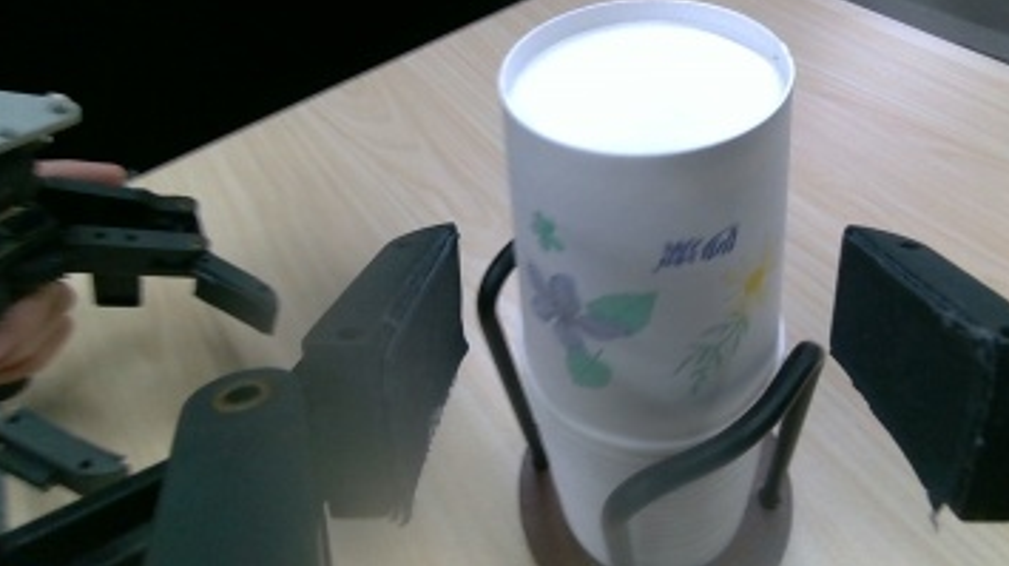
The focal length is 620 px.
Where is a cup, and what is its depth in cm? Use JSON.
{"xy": [646, 83], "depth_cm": 11.5}
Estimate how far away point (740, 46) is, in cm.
12.2
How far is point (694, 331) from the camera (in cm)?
12.3
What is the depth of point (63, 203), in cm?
24.8
